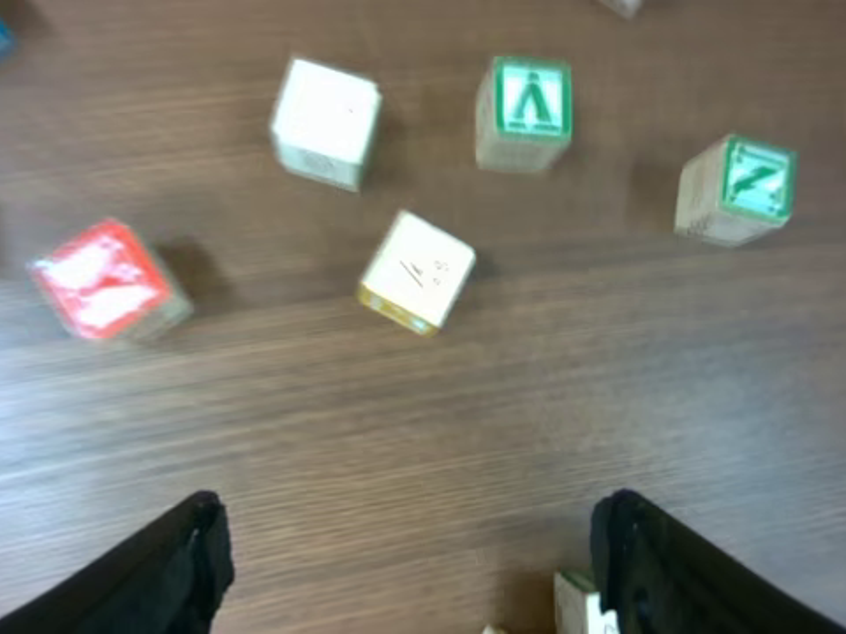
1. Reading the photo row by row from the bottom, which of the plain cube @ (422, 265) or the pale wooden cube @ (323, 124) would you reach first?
The plain cube.
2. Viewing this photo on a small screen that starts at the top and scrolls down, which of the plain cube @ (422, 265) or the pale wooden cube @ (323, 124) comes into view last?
The plain cube.
